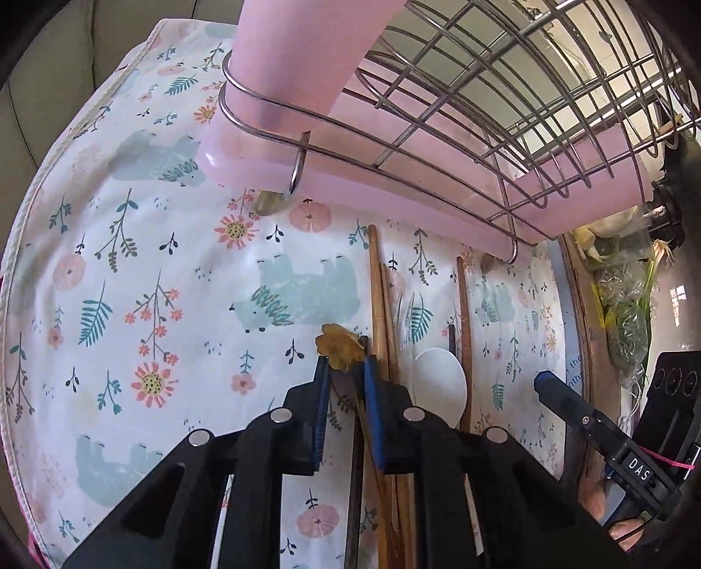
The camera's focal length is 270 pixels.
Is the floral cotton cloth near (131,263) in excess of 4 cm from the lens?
Yes
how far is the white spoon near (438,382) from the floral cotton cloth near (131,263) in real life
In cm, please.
18.0
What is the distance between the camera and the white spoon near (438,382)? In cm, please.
15.1
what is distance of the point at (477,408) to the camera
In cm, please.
17.4
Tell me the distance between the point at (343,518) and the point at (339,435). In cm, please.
5.1
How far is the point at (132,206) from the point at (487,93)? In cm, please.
98.5
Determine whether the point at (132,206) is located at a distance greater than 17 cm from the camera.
No
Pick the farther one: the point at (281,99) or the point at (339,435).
point at (339,435)
